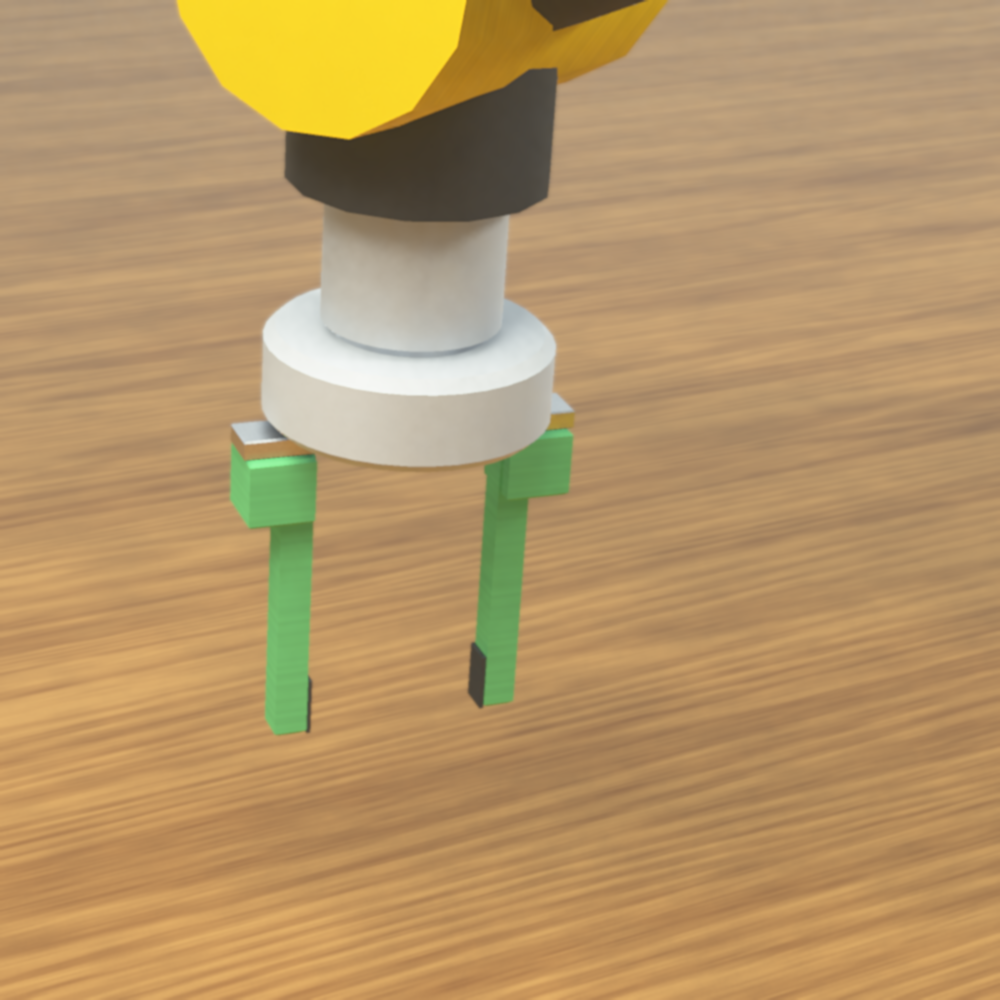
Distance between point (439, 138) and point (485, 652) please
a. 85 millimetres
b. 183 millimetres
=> b.
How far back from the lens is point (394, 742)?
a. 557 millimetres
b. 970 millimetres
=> b.
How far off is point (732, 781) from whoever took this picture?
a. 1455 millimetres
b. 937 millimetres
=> b.
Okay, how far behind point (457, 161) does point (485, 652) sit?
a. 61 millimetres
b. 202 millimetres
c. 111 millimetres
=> c.
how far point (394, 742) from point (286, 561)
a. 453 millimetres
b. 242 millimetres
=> b.
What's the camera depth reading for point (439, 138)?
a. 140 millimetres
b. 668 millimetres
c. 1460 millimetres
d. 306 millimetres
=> b.
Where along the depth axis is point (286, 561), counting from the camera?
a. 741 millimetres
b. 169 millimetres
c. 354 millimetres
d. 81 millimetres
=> a.
